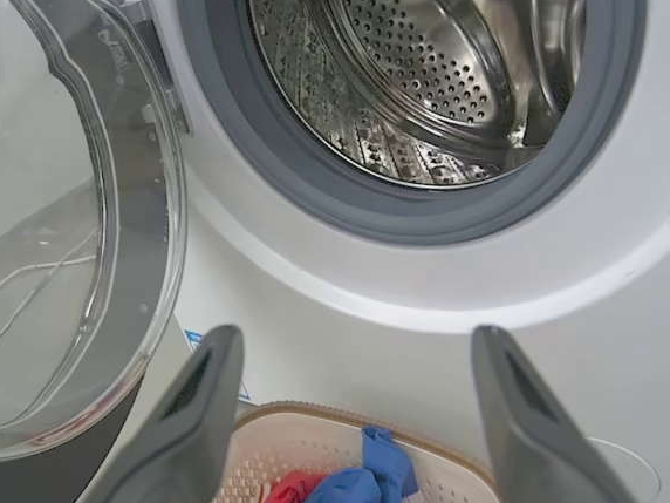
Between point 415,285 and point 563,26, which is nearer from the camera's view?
point 415,285

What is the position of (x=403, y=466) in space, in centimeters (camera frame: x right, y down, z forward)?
(6.2, 19.7, 51.6)

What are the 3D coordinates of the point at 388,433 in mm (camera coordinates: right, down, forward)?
(49, 172, 534)

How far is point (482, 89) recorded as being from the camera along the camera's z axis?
798 millimetres

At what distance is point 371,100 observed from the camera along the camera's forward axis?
2.769 feet

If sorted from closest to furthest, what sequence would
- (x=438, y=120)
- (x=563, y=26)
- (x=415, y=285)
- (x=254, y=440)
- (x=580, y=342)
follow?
(x=580, y=342)
(x=415, y=285)
(x=254, y=440)
(x=563, y=26)
(x=438, y=120)

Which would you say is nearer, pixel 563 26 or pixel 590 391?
pixel 590 391

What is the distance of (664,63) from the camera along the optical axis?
1.132 ft

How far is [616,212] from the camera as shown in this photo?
405 mm

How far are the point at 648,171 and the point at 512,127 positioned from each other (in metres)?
0.432

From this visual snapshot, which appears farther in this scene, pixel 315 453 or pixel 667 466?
pixel 315 453

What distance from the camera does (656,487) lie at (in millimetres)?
509

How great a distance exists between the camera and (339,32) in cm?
84.4

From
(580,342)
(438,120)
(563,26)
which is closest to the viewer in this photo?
(580,342)

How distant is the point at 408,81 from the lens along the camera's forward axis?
83.2cm

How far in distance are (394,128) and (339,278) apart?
13.11 inches

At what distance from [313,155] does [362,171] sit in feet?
0.162

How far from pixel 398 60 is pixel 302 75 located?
0.141 metres

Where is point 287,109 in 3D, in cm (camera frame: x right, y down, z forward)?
(-4.7, -13.5, 57.6)

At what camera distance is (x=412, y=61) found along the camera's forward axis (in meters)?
0.817

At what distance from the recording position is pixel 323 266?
570 mm

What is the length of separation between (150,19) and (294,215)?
202mm

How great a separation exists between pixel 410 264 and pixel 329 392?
21.7cm
